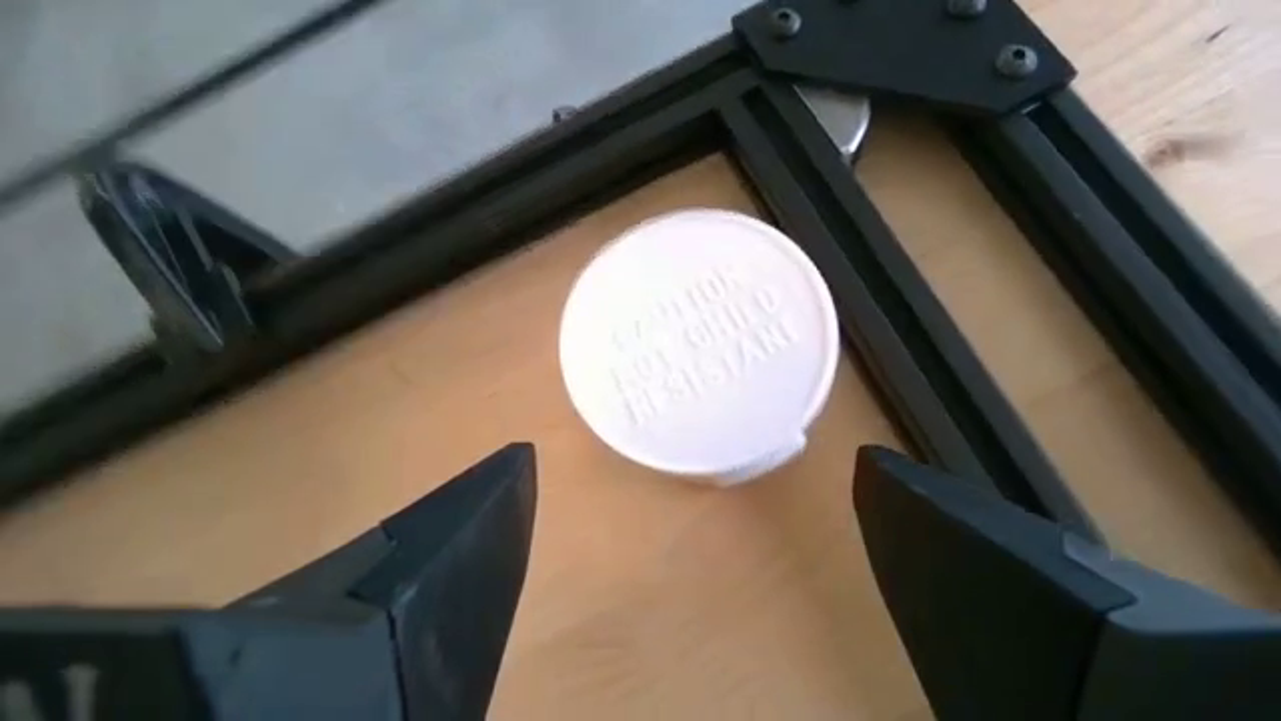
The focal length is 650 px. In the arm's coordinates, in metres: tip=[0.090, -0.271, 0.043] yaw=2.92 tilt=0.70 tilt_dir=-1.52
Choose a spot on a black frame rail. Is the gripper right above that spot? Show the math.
Black frame rail: at (1175, 311)
Spot straight below the gripper: (726, 496)
Error right in the image ≈ 0.100 m
Error up in the image ≈ 0.036 m
Image right, in the arm's axes = (cos(yaw), sin(yaw)) = (cos(2.92), sin(2.92)) = (-0.976, 0.220)
Image up, in the arm's axes = (-sin(yaw), cos(yaw)) = (-0.220, -0.976)
Move = error right · image right + error up · image up = 0.100 · (-0.976, 0.220) + 0.036 · (-0.220, -0.976) = (-0.106, -0.013) m
Goal = tip + move = (0.090, -0.271) + (-0.106, -0.013) = (-0.016, -0.284) m
Distance to move = √((-0.106)² + (-0.013)²) = 0.107 m
Lined up (within 0.02 m)? 0.107 ≥ 0.02, so no
